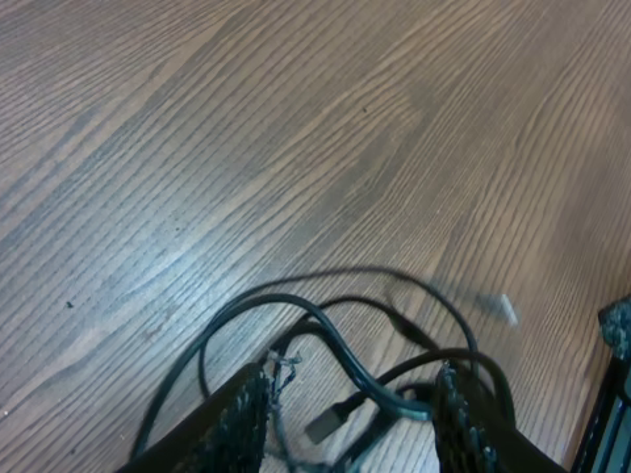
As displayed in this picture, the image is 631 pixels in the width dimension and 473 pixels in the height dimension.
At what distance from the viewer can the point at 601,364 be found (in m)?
0.385

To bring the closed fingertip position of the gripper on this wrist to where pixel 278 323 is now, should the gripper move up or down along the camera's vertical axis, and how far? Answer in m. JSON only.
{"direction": "down", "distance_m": 0.031}

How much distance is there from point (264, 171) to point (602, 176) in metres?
0.391

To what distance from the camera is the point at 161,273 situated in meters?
0.312

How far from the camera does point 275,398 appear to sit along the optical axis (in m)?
0.305

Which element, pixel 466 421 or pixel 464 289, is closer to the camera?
pixel 466 421

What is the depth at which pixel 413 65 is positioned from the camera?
0.440m

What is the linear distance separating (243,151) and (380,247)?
0.139 metres

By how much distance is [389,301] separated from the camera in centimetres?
35.0

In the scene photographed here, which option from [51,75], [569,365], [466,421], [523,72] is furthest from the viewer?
[523,72]

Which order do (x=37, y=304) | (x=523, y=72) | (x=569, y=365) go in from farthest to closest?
(x=523, y=72) > (x=569, y=365) > (x=37, y=304)

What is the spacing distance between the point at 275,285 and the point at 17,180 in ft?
0.619

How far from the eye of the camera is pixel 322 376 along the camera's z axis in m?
0.318

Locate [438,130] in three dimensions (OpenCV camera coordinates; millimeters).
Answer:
(124, -106, 421)

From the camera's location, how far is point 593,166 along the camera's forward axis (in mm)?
467

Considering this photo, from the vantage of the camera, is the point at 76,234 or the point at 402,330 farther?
the point at 402,330

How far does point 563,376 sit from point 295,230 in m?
0.279

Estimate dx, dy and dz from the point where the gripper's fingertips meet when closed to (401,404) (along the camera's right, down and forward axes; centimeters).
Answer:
(5.9, 9.6, 23.1)

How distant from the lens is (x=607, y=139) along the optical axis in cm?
49.0

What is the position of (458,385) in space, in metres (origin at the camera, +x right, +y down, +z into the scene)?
(0.027, 0.028, 0.079)

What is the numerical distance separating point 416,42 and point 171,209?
0.311 m

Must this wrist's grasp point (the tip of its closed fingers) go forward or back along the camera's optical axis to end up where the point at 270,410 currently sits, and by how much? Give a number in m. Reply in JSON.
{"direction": "forward", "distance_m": 0.207}

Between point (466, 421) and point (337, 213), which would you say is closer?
point (466, 421)

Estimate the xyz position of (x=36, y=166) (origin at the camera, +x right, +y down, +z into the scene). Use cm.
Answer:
(-19.3, -4.9, 31.4)

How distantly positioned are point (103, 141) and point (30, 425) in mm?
194

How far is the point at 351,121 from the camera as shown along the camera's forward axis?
396 millimetres

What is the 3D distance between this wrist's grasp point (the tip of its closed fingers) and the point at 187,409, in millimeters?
230
